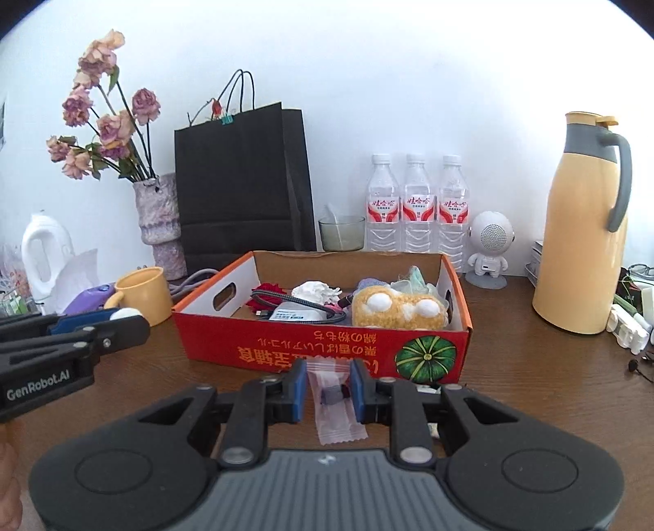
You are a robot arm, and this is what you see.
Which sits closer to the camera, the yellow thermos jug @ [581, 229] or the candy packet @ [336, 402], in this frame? candy packet
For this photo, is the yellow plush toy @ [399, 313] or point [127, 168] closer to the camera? yellow plush toy @ [399, 313]
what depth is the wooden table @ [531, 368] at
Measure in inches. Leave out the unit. 11.3
